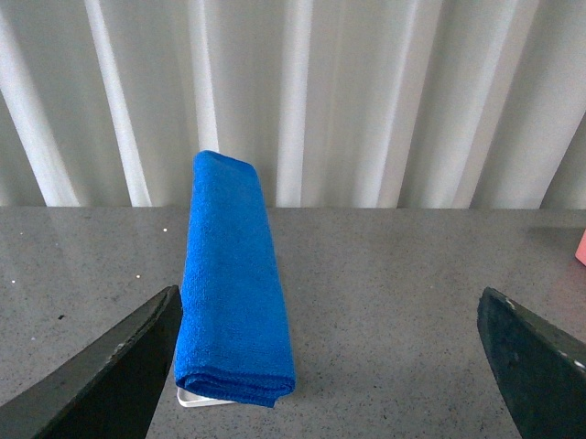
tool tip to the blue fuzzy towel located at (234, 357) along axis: 10.2cm.
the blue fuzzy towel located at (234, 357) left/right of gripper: Left.
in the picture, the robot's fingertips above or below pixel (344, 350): Above.
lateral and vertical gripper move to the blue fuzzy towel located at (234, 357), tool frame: 5.0cm to the left, 14.4cm down.
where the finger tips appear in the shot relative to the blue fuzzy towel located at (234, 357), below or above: Above.
